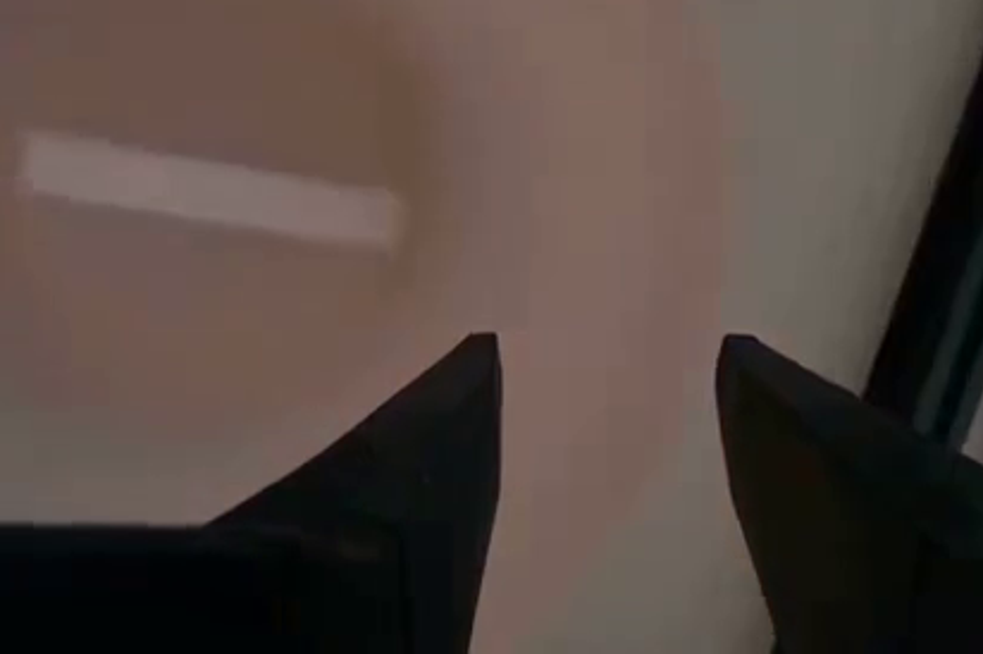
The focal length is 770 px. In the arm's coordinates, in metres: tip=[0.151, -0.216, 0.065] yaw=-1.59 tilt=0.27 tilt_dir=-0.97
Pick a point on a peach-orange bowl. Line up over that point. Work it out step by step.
Peach-orange bowl: pixel (244, 175)
Where the gripper would land: (509, 246)
Gap right in the image ≈ -0.057 m
Gap up in the image ≈ 0.018 m
Image right, in the arm's axes = (cos(yaw), sin(yaw)) = (cos(-1.59), sin(-1.59)) = (-0.019, -1.000)
Image up, in the arm's axes = (-sin(yaw), cos(yaw)) = (1.000, -0.019)
Move = gap right · image right + gap up · image up = -0.057 · (-0.019, -1.000) + 0.018 · (1.000, -0.019) = (0.019, 0.057) m
Goal = tip + move = (0.151, -0.216) + (0.019, 0.057) = (0.170, -0.159) m
Length of the move = √(0.019² + 0.057²) = 0.060 m
Lined up before the move (within 0.02 m)? 0.060 ≥ 0.02, so no
